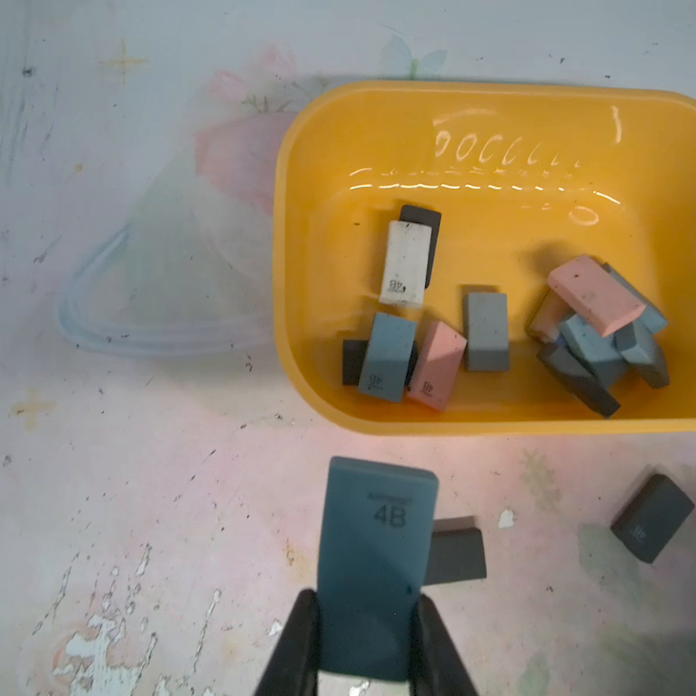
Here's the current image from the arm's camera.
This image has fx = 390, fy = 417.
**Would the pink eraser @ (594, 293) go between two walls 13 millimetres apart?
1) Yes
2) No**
2)

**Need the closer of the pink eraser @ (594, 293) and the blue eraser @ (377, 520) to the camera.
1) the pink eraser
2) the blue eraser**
2)

